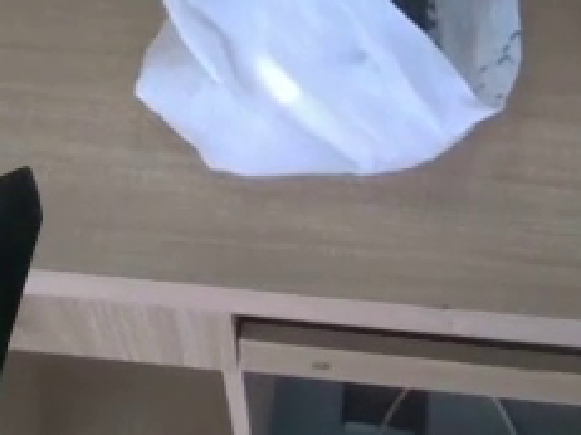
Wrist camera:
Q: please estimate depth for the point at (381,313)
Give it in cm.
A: 43.6 centimetres
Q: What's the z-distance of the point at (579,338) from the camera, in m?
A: 0.437 metres
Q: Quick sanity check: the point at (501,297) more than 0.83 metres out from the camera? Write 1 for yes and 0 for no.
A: 0
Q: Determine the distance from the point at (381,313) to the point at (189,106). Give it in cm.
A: 14.8 centimetres
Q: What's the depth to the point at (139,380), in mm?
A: 1010 millimetres
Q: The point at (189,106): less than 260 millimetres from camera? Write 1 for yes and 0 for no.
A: 0
